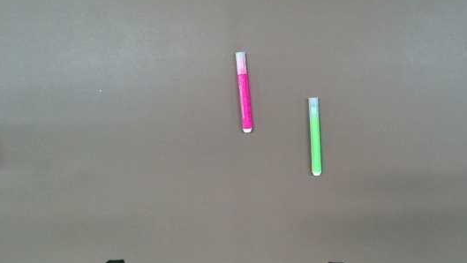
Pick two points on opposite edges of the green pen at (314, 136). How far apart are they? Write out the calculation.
Actual size ≈ 13.1 cm
Edge pixels: (313, 98), (317, 175)
Apparent size = sqrt((317 - 313)^2 + (175 - 98)^2) = 77 px
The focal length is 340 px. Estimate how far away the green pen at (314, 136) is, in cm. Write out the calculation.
Depth = focal length * actual size / apparent size = 340 * 13.1 / 77 = 57.8 cm
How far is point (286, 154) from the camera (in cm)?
59.2
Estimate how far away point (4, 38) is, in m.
0.579
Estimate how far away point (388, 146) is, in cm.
58.3
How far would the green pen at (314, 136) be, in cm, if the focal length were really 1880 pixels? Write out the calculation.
Depth = focal length * actual size / apparent size = 1880 * 13.1 / 77 = 319.8 cm
